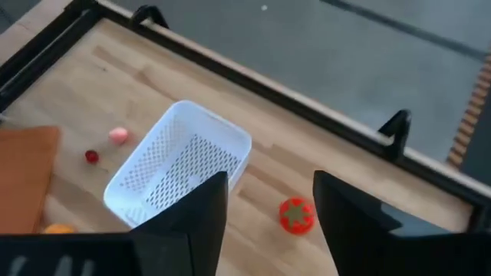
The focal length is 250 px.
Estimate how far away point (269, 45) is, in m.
1.636
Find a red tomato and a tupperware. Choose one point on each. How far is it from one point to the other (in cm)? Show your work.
Red tomato: at (296, 215), depth ≈ 36.6 cm
Tupperware: at (180, 170), depth ≈ 44.4 cm
Difference in the image plane ≈ 20.0 cm
Depth difference = 44.4 − 36.6 = 7.8 cm
Straight-line distance = √(difference in the image plane² + depth difference²) = √(20.0² + 7.8²) = 21.5 cm
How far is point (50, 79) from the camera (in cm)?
54.4
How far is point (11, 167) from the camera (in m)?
0.459
